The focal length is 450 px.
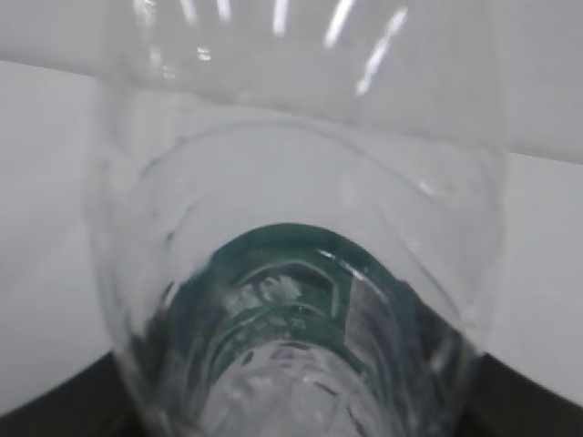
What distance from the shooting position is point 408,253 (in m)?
0.309

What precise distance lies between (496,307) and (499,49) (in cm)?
25.5

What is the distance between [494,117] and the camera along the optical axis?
0.441 metres

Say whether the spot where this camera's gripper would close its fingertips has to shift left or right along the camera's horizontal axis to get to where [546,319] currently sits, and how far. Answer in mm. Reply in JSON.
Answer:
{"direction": "right", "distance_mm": 149}

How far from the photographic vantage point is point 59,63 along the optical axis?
0.513 metres

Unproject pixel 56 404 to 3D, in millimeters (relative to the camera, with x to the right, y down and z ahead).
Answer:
(-35, 30, 66)

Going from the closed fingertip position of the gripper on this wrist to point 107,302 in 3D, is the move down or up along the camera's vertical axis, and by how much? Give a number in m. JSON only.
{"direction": "down", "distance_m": 0.030}

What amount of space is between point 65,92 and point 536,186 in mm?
451

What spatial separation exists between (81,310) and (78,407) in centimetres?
19.7

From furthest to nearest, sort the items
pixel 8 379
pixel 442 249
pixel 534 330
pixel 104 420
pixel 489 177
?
pixel 489 177
pixel 442 249
pixel 534 330
pixel 8 379
pixel 104 420

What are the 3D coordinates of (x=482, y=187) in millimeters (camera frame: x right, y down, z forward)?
(159, -12, 380)

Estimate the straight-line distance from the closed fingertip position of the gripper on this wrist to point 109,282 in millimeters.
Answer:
176

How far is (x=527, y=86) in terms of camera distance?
42.2 cm

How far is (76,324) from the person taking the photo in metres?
0.235

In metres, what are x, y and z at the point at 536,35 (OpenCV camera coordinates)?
(0.214, -0.147, 0.396)

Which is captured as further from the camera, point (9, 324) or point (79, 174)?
point (79, 174)

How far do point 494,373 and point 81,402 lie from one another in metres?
0.065

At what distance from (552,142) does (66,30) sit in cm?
51.9

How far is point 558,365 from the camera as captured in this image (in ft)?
0.782

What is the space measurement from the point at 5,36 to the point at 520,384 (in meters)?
0.602

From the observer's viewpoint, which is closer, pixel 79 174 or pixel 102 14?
pixel 79 174

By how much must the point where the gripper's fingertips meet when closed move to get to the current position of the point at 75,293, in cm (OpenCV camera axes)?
(-12.1, 2.6, 13.0)

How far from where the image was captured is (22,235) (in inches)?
11.12

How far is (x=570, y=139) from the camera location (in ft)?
1.440

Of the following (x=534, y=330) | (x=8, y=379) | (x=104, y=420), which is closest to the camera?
(x=104, y=420)

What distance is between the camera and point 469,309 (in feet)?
0.892

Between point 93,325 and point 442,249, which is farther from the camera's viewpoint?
point 442,249
